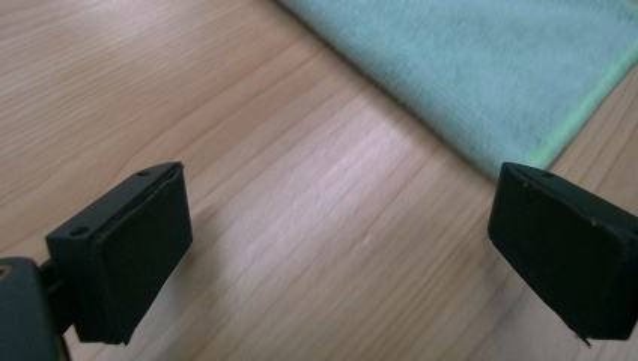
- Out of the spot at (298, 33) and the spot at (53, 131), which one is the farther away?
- The spot at (298, 33)
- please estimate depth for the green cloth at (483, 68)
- About 0.127 m
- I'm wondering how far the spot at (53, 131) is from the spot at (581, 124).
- About 0.195 m
